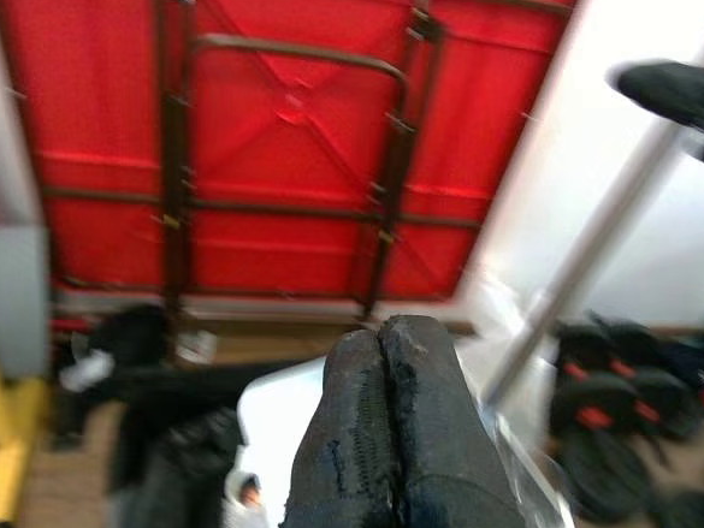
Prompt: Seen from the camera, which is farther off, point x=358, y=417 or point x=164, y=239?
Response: Point x=164, y=239 is the farther one.

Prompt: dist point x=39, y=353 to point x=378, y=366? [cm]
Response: Around 91.9 centimetres.

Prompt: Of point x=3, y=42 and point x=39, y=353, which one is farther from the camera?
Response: The more distant is point x=39, y=353.

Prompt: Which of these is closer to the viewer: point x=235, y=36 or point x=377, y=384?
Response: That would be point x=377, y=384.

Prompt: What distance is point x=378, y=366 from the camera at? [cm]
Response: About 8.1 centimetres from the camera.

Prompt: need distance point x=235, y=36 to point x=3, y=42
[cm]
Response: Approximately 32.4 centimetres.

